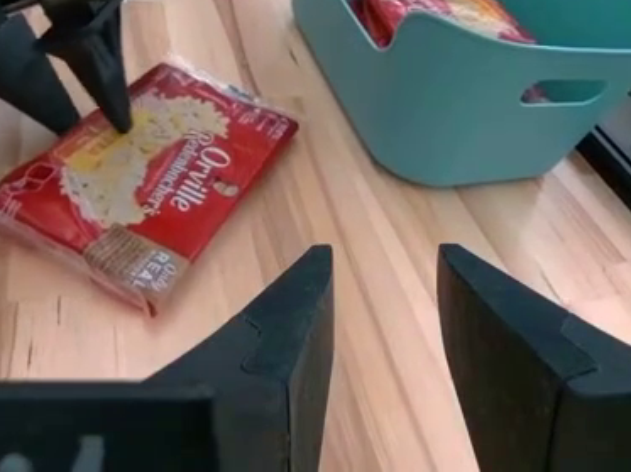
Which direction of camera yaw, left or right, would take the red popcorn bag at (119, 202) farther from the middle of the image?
right

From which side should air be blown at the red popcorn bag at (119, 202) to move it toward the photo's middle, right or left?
left

